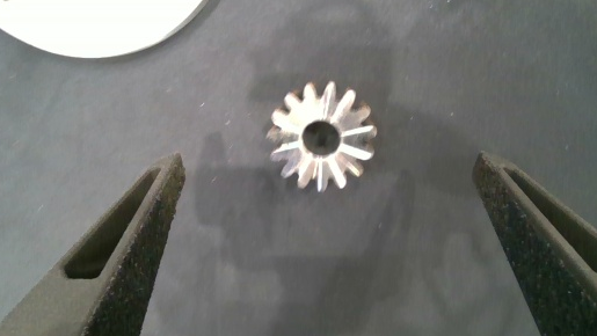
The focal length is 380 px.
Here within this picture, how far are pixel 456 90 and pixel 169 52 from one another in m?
0.125

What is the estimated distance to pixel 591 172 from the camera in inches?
6.43

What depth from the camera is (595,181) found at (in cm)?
16.4

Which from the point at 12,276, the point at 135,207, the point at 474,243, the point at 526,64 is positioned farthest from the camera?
the point at 12,276

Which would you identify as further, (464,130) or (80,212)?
(80,212)

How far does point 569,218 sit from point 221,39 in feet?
0.460

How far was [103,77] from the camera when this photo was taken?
0.568 ft

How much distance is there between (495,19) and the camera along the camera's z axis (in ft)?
0.497

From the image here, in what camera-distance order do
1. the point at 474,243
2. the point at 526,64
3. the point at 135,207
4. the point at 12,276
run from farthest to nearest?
the point at 12,276
the point at 474,243
the point at 526,64
the point at 135,207

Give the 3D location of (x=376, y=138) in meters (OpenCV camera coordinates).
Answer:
(0.034, -0.013, 0.169)

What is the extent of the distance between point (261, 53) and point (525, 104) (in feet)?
0.372

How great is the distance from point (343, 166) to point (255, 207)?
0.180 ft

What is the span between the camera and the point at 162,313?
20.5cm

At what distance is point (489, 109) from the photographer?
0.527 feet

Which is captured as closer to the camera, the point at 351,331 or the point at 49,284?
the point at 49,284

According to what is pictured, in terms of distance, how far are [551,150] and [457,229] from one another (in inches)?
2.05

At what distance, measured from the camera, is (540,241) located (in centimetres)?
8.8

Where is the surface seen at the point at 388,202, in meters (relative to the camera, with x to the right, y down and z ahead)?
(0.042, 0.016, 0.176)

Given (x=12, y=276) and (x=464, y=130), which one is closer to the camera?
(x=464, y=130)

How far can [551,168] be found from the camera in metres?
0.165

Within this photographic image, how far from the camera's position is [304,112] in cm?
14.4

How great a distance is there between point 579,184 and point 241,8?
0.540ft

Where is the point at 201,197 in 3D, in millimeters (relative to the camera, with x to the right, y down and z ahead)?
(-48, 15, 184)
